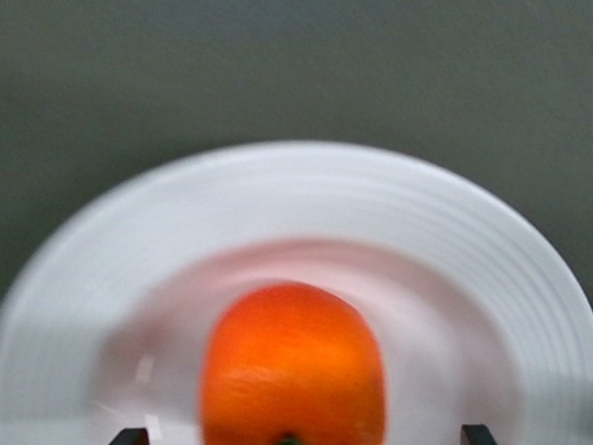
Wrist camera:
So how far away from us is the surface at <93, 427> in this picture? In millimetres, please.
192 mm
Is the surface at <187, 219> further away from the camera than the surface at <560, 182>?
nope
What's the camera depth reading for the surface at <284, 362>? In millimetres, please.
148 mm
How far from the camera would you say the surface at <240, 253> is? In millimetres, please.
175 mm
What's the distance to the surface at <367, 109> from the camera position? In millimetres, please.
184 mm
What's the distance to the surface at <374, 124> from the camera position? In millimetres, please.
186 mm
